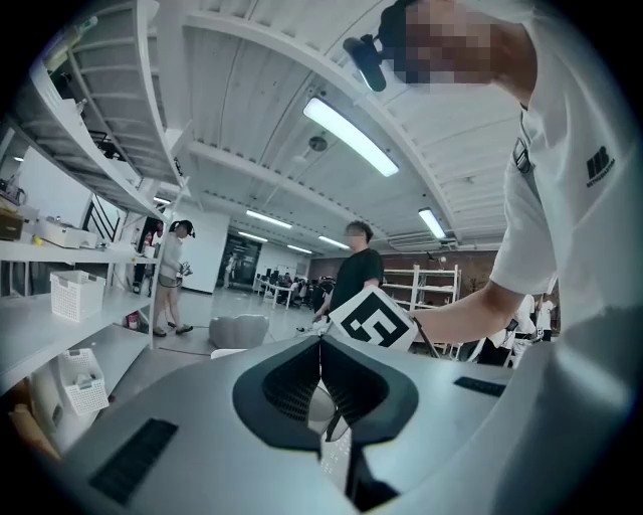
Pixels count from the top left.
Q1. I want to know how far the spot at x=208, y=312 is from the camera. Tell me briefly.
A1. Looks like 2.96 m.

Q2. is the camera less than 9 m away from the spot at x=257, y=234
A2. yes

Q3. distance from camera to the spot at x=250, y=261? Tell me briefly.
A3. Depth: 5.27 m.

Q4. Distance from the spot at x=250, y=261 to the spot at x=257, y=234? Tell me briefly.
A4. Close to 1.02 m.

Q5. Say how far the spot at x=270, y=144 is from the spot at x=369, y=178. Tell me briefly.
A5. Around 1.68 m, point to point.

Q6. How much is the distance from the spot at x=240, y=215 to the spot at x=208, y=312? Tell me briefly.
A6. My estimate is 3.17 m.

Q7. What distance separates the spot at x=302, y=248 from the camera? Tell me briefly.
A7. It's about 5.28 m away.

